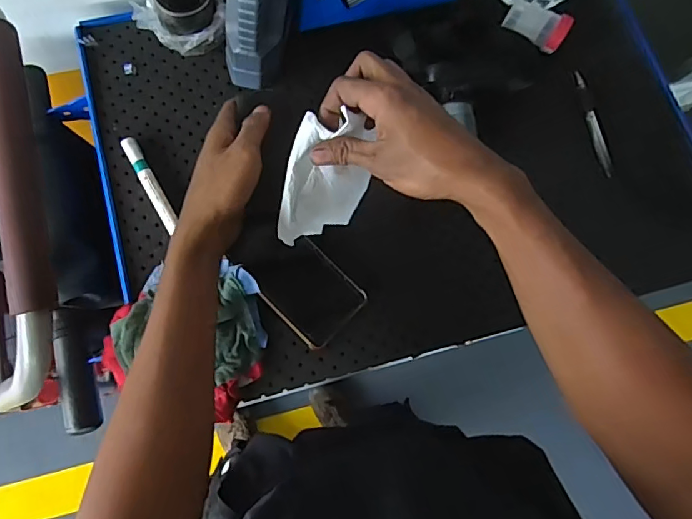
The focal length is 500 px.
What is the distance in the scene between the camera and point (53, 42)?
1.898 ft

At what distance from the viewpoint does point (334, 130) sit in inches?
16.66

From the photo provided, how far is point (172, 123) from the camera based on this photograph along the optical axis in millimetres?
532

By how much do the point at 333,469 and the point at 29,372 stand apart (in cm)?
26.3

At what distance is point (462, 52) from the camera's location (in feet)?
1.907

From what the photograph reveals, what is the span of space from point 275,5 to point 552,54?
0.356m

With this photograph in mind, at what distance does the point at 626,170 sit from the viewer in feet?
2.108

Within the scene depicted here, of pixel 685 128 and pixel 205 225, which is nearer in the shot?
pixel 205 225

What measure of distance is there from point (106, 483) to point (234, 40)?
40.4 cm

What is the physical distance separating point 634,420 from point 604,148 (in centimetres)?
35.3

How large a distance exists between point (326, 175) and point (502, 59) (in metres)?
0.303

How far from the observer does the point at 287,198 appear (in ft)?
1.435

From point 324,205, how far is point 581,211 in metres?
0.369

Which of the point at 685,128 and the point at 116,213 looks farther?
the point at 685,128

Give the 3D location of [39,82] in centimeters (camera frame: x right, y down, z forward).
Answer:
(-37.6, -21.7, 54.5)

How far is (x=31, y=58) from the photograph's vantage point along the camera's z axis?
22.33 inches

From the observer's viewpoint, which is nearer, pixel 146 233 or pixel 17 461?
pixel 146 233

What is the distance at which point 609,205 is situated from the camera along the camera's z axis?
2.162ft

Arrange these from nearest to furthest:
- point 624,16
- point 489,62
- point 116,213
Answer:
point 116,213 < point 489,62 < point 624,16

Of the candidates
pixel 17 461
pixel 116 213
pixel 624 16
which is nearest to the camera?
pixel 116 213

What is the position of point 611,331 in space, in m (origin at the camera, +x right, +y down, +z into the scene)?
(0.172, 0.046, 0.372)

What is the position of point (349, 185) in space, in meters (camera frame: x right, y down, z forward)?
(0.000, -0.073, 0.483)

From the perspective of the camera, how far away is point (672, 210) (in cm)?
63.2
